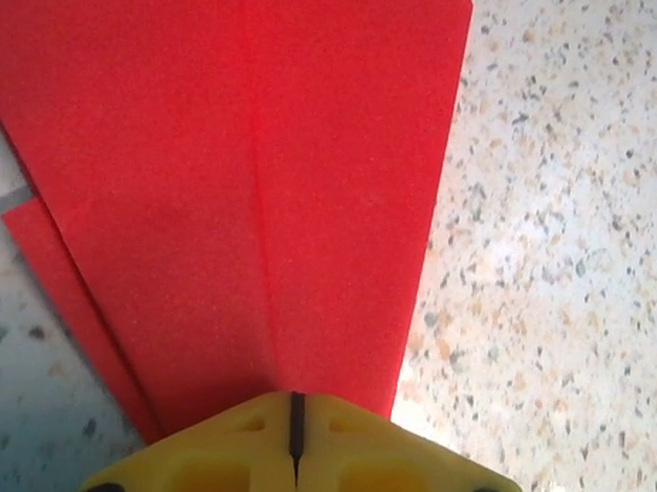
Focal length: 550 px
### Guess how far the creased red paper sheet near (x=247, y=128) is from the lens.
9.9 centimeters

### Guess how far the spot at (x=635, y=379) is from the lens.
14.0 centimeters

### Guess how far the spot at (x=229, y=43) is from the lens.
9.9 centimeters

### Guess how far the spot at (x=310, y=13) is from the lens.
10.8 centimeters

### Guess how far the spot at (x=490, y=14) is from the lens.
13.3 centimeters

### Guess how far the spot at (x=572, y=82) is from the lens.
14.3 centimeters

